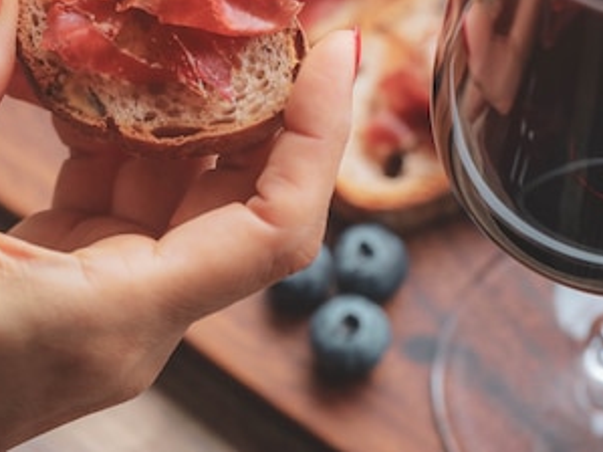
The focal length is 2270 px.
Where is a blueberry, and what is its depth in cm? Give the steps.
Position in the image: (349, 337)
Edge pixels: (327, 378), (368, 299)
Apparent size = √((368 − 327)² + (378 − 299)²) = 89 px
Real size ≈ 2.1 cm
Distance = focal length × real size ÷ apparent size = 2270 × 2.1 ÷ 89 = 53.6 cm
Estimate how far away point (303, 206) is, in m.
0.458
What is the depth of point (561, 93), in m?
0.423
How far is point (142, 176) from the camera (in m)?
0.518
